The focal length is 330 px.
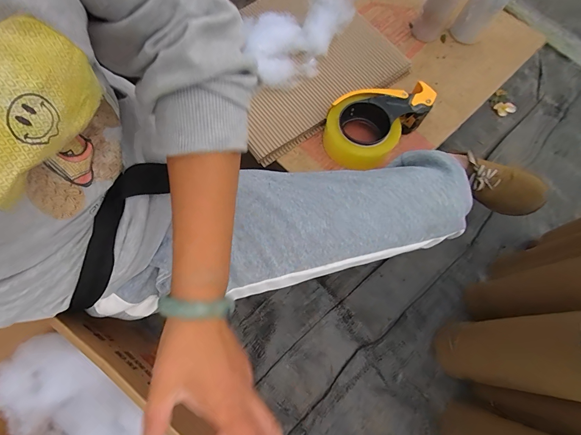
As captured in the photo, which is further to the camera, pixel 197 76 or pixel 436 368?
pixel 436 368

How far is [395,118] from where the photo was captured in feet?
1.659

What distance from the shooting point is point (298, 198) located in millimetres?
407

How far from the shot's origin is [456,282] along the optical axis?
0.733 meters

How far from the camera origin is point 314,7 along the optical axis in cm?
56.1

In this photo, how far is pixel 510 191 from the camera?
677mm

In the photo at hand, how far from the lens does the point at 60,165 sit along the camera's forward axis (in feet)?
0.736

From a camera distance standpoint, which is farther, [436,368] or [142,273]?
[436,368]

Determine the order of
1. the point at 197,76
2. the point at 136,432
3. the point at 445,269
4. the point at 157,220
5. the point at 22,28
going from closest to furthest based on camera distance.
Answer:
the point at 22,28 → the point at 197,76 → the point at 157,220 → the point at 136,432 → the point at 445,269

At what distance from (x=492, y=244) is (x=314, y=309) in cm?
44.2

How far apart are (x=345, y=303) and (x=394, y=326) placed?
105mm

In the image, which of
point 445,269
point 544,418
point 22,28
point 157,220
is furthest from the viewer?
point 445,269

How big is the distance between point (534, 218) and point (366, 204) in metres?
0.653

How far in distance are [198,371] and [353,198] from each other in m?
0.257

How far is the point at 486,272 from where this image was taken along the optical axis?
2.379ft

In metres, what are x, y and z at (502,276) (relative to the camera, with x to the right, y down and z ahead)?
(0.419, 0.118, 0.684)

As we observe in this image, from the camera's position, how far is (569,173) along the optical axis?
0.883 meters

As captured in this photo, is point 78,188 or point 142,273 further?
point 142,273

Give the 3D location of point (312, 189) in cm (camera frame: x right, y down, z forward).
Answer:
(2.7, -3.6, 41.8)

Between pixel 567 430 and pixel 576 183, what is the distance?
64.1cm

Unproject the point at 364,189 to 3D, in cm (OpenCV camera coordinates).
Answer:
(8.8, -3.3, 40.2)

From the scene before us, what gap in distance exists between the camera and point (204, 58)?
0.202 metres

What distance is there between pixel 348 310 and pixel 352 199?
344 mm
